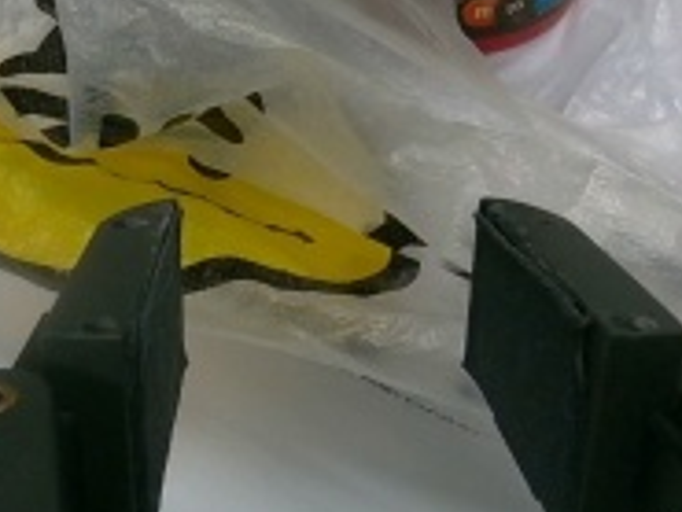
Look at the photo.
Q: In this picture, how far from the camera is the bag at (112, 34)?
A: About 12.3 cm
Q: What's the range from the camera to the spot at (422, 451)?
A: About 16.4 cm
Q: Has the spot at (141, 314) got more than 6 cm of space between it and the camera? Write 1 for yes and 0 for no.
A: 1
